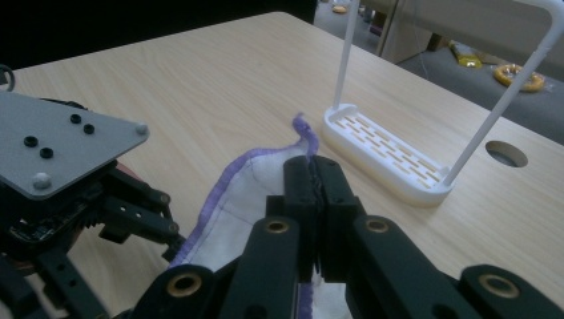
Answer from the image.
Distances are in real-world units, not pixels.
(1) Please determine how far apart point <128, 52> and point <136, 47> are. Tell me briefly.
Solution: ~2.2 centimetres
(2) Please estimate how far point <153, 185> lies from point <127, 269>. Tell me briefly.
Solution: ~8.9 centimetres
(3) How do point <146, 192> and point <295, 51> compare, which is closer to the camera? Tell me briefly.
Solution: Point <146, 192> is nearer the lens.
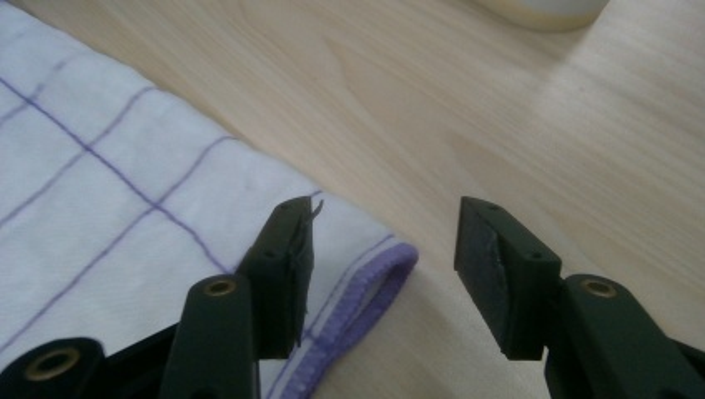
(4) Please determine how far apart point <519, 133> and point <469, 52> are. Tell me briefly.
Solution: ~5.5 centimetres
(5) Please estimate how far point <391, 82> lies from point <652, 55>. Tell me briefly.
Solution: ~13.6 centimetres
